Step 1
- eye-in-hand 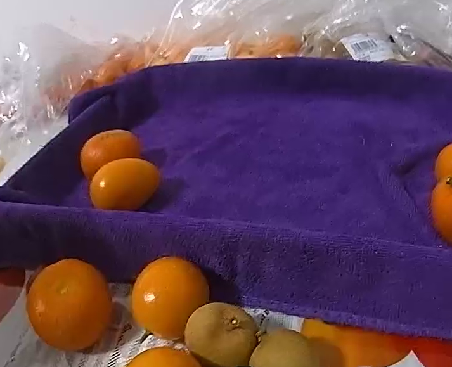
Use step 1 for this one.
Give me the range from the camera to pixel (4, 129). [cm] 37.9 centimeters
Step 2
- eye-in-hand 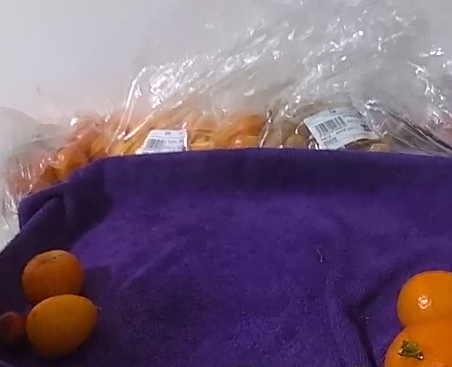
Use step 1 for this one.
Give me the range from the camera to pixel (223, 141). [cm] 27.2 centimeters
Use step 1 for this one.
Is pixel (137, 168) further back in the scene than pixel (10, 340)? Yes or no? yes
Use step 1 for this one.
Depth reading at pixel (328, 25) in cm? 35.5 centimeters
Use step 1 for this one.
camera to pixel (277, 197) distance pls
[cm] 21.0 centimeters
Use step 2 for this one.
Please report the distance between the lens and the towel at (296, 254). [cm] 21.7 centimeters
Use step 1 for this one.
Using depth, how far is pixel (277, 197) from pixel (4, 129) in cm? 33.0 centimeters
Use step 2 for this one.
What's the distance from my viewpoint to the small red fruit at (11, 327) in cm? 19.6 centimeters
